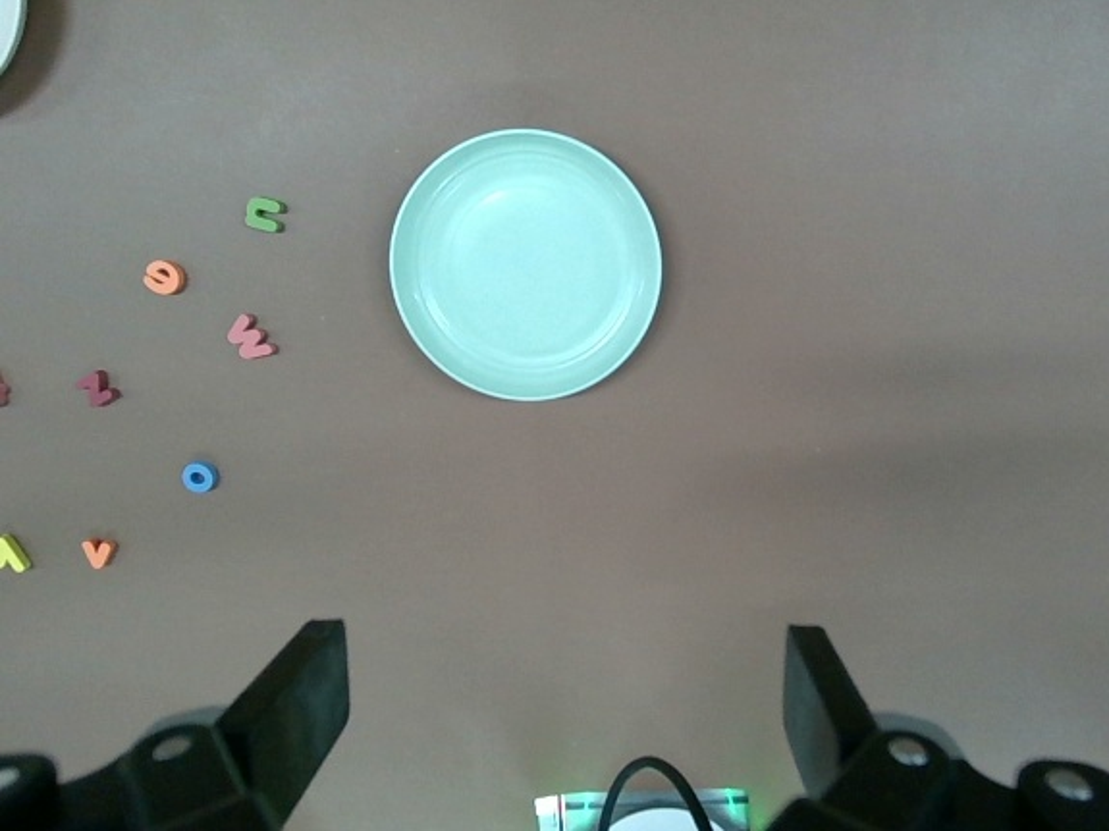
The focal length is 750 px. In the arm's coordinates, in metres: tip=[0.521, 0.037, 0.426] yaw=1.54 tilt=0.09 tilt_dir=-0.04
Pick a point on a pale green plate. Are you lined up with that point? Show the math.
Pale green plate: at (525, 265)
Where the gripper would land: (602, 337)
Offset right in the picture ≈ -0.058 m
Offset up in the picture ≈ 0.056 m
Picture right, in the arm's axes = (cos(yaw), sin(yaw)) = (cos(1.54), sin(1.54)) = (0.031, 1.000)
Picture up, in the arm's axes = (-sin(yaw), cos(yaw)) = (-1.000, 0.031)
Move = offset right * picture right + offset up * picture up = -0.058 * (0.031, 1.000) + 0.056 * (-1.000, 0.031) = (-0.058, -0.056) m
Target = tip + move = (0.521, 0.037) + (-0.058, -0.056) = (0.463, -0.019) m
Distance to move = sqrt((-0.058)^2 + (-0.056)^2) = 0.081 m
Lined up (within 0.02 m)? 0.081 >= 0.02, so no
